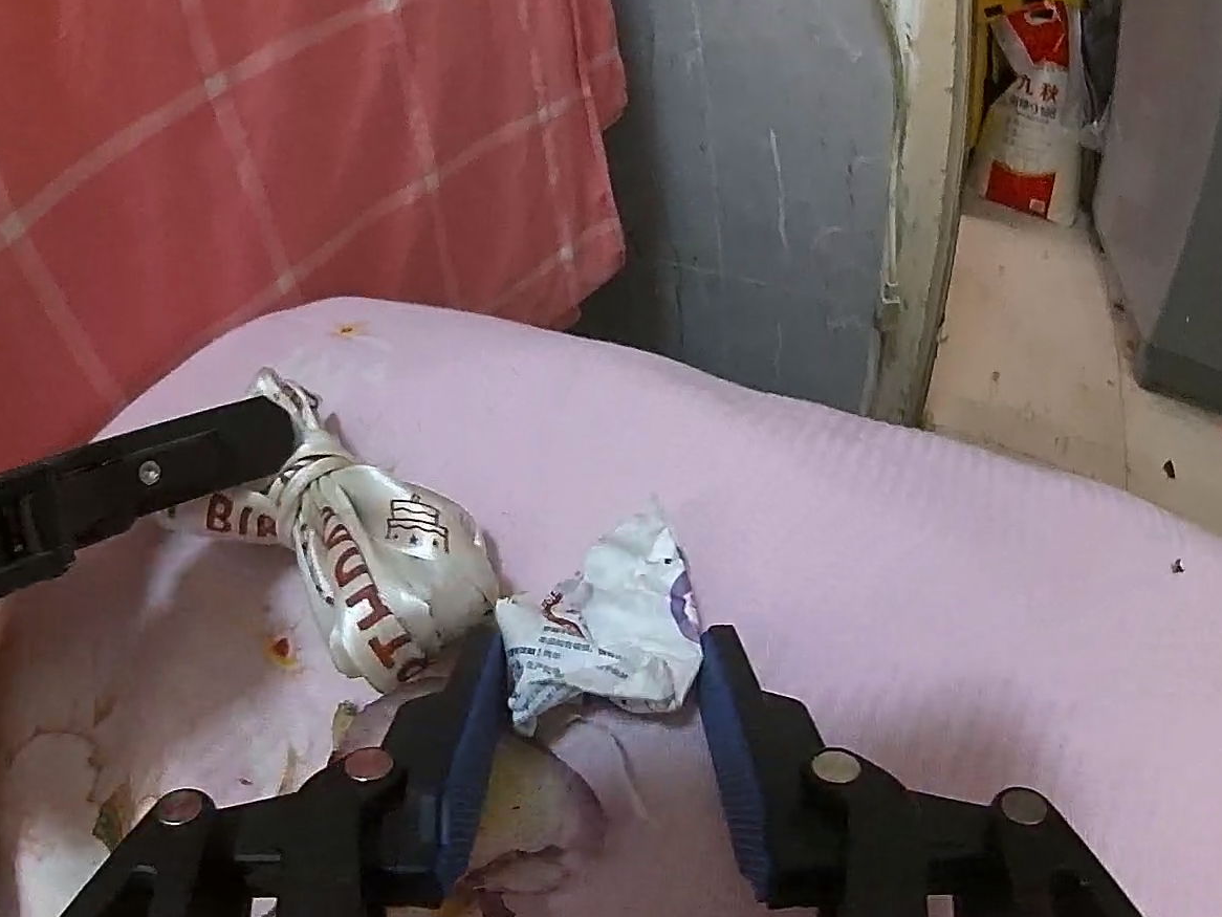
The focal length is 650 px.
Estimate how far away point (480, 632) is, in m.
0.114
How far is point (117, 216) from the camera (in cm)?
19.1
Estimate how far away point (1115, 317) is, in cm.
81.8
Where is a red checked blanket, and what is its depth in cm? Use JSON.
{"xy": [233, 70], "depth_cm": 20.1}
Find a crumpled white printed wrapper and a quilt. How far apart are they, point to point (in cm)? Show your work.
Crumpled white printed wrapper: at (610, 617), depth ≈ 11.7 cm
Quilt: at (966, 617), depth ≈ 11.0 cm
Gap in the image plane ≈ 7.1 cm
Depth gap = 11.7 - 11.0 = 0.7 cm
Distance = sqrt(gap in the image plane^2 + depth gap^2) = sqrt(7.1^2 + 0.7^2) = 7.1 cm
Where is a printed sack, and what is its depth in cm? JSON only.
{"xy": [1034, 112], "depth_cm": 89.4}
